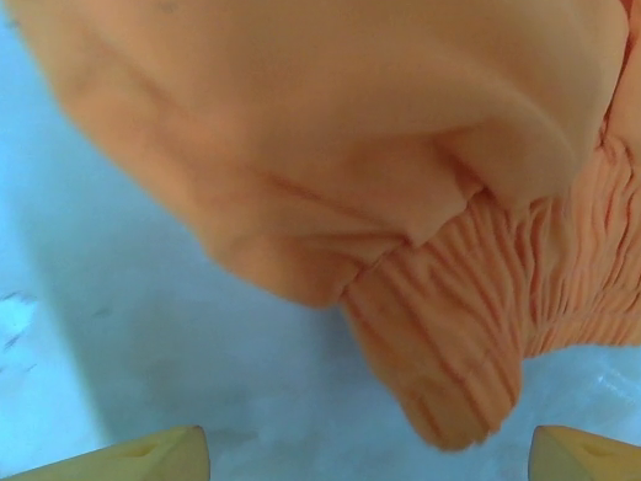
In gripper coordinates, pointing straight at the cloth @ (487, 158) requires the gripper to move up.
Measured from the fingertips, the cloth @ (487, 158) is 2.3 inches away.
